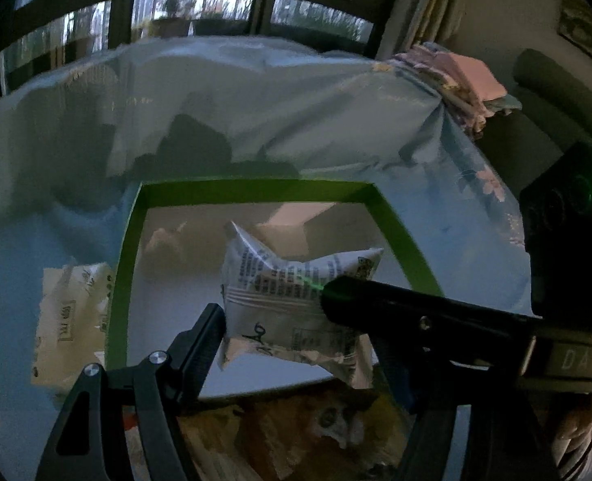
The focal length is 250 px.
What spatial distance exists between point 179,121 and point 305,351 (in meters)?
0.370

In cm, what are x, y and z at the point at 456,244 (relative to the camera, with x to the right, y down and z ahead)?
(26.2, 0.6, 34.8)

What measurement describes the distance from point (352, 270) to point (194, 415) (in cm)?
14.4

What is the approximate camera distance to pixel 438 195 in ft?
1.427

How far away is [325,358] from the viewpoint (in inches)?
3.55

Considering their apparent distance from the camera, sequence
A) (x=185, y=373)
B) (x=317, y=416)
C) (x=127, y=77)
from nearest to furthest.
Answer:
(x=185, y=373) < (x=317, y=416) < (x=127, y=77)

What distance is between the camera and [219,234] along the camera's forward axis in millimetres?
256

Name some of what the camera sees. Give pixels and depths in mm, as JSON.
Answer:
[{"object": "green-rimmed box", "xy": [257, 190], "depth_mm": 253}, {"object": "blue floral bedsheet", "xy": [257, 112], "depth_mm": 367}]

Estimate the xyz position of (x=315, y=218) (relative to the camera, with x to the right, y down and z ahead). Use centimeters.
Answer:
(2.4, -2.7, 30.0)

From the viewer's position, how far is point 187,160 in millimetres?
346

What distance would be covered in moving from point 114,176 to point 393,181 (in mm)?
464

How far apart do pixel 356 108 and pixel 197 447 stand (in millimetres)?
541

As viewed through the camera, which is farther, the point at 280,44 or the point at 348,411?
the point at 280,44

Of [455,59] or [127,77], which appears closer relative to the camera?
[127,77]

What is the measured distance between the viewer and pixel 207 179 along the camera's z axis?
0.746 feet

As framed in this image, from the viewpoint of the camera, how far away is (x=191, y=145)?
0.343m

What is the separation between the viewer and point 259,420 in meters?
0.145

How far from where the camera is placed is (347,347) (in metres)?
0.091
